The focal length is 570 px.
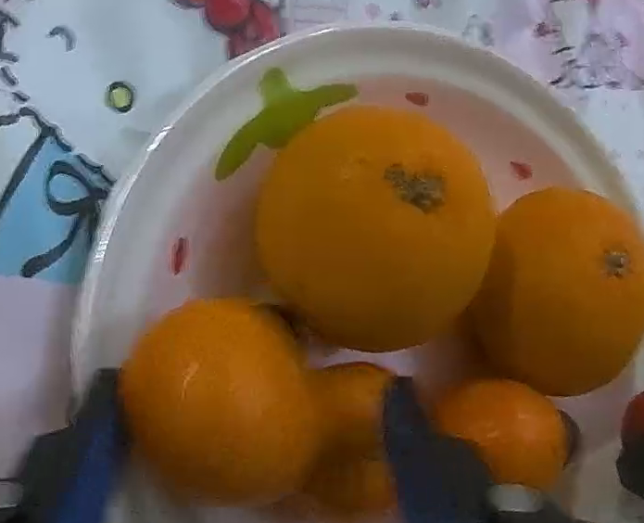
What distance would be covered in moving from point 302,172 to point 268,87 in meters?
0.033

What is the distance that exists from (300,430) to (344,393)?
0.024m

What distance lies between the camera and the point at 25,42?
134 mm

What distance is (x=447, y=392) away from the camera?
6.27 inches

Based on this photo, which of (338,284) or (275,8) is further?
(275,8)

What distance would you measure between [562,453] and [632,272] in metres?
0.055

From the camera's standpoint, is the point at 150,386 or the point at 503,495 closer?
the point at 503,495

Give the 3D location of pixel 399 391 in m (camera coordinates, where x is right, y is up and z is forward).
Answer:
(0.016, -0.027, 0.115)

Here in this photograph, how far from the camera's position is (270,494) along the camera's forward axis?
115 millimetres

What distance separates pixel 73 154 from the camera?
0.138 metres

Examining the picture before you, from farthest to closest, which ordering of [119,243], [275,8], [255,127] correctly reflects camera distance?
1. [275,8]
2. [255,127]
3. [119,243]

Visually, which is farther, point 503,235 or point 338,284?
point 503,235

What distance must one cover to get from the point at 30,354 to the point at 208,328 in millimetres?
49

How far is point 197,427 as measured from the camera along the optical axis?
0.104 m

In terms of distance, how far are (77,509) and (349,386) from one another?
0.076 metres

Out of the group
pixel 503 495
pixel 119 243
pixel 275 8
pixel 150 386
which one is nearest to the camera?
pixel 503 495

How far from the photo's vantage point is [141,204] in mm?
131

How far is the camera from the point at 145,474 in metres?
0.123

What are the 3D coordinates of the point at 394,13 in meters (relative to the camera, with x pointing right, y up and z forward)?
(0.027, 0.085, 0.184)

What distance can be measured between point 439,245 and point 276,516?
87 millimetres

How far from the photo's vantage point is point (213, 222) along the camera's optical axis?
0.148 metres

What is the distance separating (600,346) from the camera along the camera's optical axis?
5.81 inches

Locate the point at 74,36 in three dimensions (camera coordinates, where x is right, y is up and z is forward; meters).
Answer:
(-0.070, 0.065, 0.144)
